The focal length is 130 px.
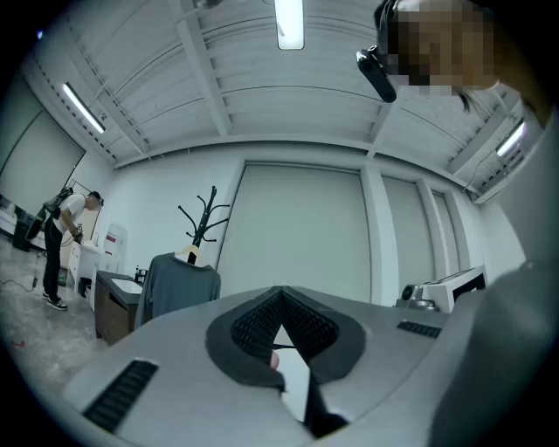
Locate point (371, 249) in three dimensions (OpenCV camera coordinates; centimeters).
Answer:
(95.9, 27.2, 119.8)

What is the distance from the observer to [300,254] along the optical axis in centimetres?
126.4

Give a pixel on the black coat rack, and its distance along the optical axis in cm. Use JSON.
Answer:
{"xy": [203, 218], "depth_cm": 90.2}

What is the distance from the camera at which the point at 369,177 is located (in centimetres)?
137.5

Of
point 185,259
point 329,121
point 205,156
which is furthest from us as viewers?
point 205,156

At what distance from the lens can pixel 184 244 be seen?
47.71 inches

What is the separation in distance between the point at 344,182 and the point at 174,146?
2.662 m

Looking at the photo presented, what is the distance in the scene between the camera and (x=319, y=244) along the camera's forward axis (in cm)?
128.9

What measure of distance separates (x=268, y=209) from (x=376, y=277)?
132.1 cm

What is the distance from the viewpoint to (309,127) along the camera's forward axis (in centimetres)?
143.1

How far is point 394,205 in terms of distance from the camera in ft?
4.488

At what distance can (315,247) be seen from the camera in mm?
1279

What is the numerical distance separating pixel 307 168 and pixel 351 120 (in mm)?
851

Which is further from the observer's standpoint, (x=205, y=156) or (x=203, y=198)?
(x=205, y=156)

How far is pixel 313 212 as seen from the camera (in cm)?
142.2

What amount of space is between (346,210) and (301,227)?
1.840 ft

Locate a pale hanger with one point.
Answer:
(186, 253)

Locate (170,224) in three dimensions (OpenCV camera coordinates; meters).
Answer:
(-1.304, 0.018, 1.317)

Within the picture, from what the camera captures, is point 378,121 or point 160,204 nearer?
point 378,121
